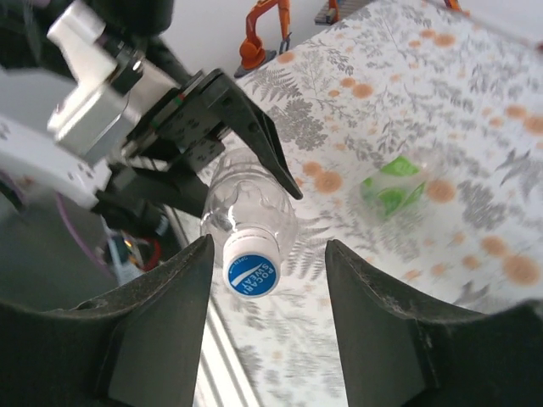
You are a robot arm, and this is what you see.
(1) How far are you from the green-tinted bottle at <392, 189>? Measure from the fingertips. Report lengths in cm.
Solution: 35.9
